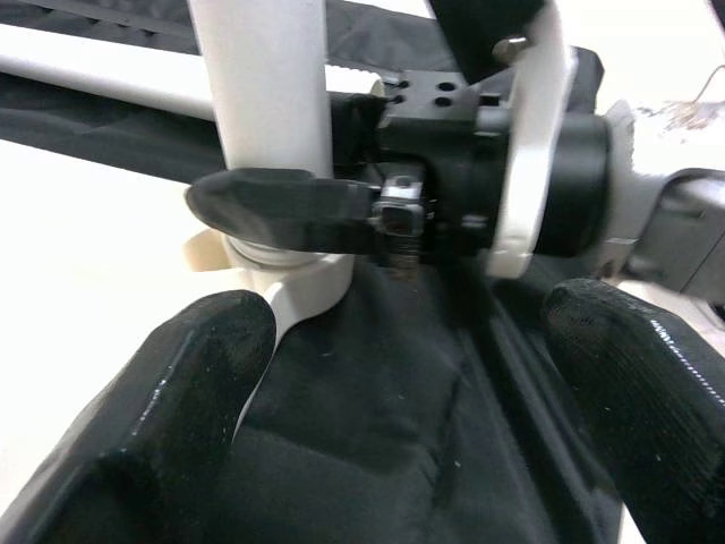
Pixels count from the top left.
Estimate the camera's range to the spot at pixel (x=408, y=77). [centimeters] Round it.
14
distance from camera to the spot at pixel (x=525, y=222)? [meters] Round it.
0.12
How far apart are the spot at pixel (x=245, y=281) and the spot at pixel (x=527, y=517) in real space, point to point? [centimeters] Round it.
13
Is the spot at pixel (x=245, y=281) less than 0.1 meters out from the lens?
no
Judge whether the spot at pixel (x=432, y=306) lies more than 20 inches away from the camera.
no
